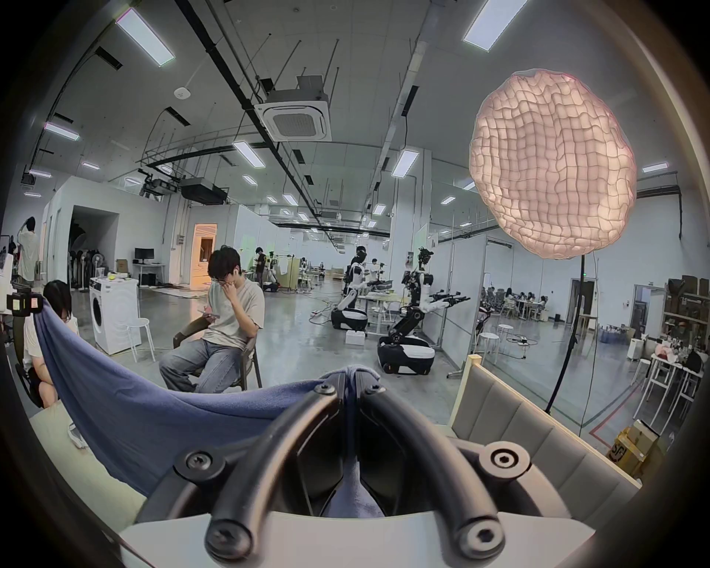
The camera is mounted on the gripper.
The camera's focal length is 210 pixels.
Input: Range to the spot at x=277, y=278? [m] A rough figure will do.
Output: 6.83 m
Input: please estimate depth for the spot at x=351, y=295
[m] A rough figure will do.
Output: 4.03 m
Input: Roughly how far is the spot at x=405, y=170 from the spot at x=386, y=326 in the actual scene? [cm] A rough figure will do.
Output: 335 cm
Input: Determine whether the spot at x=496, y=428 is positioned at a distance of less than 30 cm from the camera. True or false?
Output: False
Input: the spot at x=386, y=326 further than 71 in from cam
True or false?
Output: True
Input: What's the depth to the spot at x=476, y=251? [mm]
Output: 2308 mm
